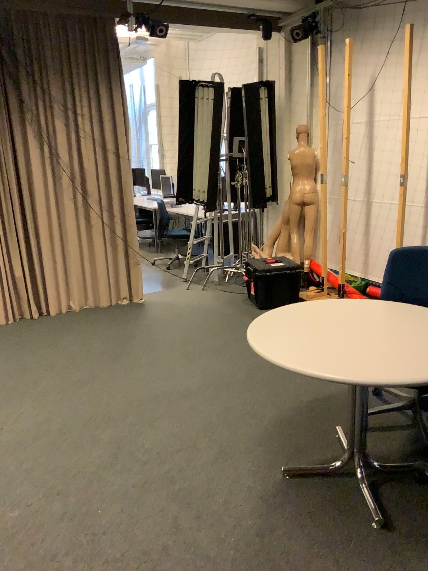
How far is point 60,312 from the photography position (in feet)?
15.6

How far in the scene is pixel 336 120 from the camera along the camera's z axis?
4.60 meters

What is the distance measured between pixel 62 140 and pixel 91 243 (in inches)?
40.0

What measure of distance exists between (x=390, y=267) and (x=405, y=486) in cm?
115

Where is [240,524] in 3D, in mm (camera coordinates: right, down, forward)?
(116, 1023, 1979)

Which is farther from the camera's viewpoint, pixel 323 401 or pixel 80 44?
pixel 80 44

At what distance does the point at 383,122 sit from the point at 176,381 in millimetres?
2924

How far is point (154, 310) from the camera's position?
4.75 m

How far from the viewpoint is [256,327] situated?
2.19m

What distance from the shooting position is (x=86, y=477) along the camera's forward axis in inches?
90.7

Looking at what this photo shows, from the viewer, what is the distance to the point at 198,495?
2156 mm

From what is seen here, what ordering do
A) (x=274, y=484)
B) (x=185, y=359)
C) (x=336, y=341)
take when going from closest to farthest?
(x=336, y=341)
(x=274, y=484)
(x=185, y=359)

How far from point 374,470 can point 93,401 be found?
172 cm

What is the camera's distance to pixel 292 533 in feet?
6.31

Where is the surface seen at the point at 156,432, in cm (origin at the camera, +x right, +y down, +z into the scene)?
(-32, 86, 266)

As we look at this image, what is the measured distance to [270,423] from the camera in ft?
8.85

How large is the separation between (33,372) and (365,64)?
3.98m

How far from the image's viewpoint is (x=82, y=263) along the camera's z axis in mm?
4793

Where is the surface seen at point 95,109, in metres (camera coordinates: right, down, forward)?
(-1.12, -1.62, 4.53)

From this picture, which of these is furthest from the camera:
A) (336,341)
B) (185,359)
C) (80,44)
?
(80,44)

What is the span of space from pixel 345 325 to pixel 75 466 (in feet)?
4.94

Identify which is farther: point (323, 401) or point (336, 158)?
point (336, 158)

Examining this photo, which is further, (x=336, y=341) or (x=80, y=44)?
(x=80, y=44)
